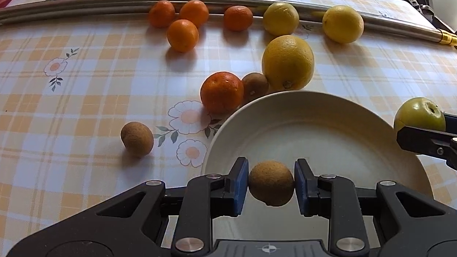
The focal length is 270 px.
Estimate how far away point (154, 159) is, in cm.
20.3
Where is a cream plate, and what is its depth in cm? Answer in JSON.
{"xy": [338, 135], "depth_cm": 25.5}
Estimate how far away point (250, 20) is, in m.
0.338
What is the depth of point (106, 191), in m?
0.173
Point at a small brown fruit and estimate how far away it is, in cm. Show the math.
Position in the image: (271, 184)
Edges: (268, 205), (273, 160)
Size in the image = √((273 - 268)² + (205 - 160)²) = 45 px
Actual size ≈ 2.4 cm
Depth = focal length · actual size / size in the image = 270 · 2.4 / 45 = 14.4 cm
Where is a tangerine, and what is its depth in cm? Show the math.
Position in the image: (223, 89)
Edges: (200, 92), (243, 92)
Size in the image = 243 - 200 = 43 px
Actual size ≈ 3.8 cm
Depth = focal length · actual size / size in the image = 270 · 3.8 / 43 = 23.9 cm
